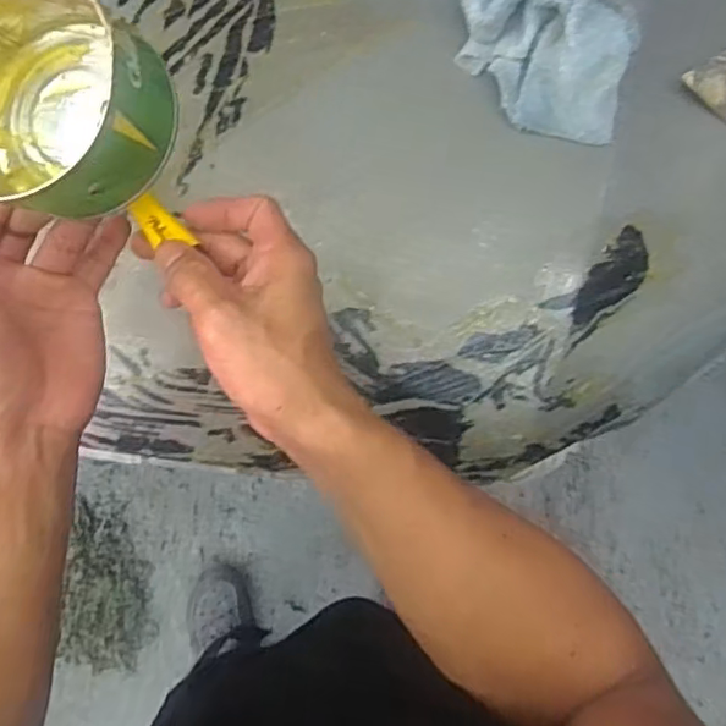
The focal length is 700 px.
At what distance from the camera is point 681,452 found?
4.755ft

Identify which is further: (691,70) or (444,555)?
(691,70)

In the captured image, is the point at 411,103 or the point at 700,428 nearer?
the point at 411,103

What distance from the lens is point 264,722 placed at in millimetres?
448

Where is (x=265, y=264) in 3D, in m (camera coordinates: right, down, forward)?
(-0.050, -0.051, 0.354)

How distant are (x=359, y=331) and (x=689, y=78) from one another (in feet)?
1.13

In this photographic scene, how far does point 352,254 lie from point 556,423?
0.652 feet

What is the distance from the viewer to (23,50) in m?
0.34

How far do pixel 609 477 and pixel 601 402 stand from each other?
0.98 m

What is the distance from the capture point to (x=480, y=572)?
1.179ft

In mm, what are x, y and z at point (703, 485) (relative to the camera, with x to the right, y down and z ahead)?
(678, 236, 1450)

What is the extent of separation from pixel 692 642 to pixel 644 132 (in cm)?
117.4

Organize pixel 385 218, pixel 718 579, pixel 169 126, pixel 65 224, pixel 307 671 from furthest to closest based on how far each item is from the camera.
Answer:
pixel 718 579 → pixel 385 218 → pixel 307 671 → pixel 65 224 → pixel 169 126

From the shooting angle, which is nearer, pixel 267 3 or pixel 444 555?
pixel 444 555

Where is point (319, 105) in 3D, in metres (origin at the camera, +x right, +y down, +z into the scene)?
(-0.035, -0.208, 0.539)

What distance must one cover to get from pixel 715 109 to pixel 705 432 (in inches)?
41.38

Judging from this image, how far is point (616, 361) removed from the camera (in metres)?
0.54

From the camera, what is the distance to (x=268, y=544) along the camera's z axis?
1.42 meters

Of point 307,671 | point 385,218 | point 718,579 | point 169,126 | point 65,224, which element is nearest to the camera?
point 169,126

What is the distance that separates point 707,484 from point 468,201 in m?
1.17

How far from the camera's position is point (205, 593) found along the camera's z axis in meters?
1.34

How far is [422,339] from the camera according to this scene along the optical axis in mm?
521

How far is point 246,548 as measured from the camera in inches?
56.03
